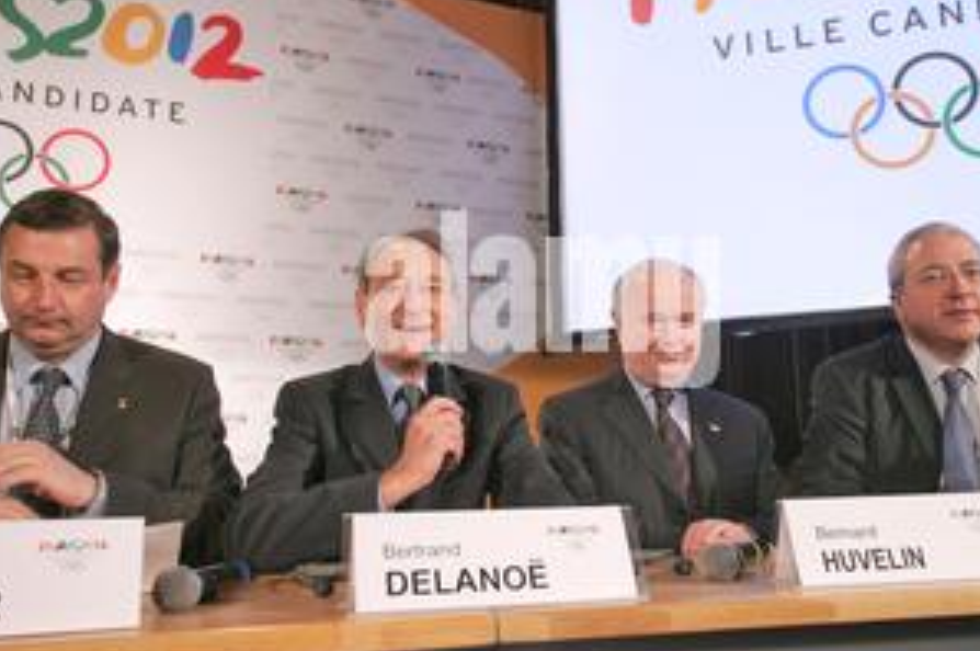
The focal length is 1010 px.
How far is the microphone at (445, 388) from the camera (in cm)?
177.2
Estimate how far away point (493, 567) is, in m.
1.017
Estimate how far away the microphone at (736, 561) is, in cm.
120.4
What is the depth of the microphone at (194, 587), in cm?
101.1
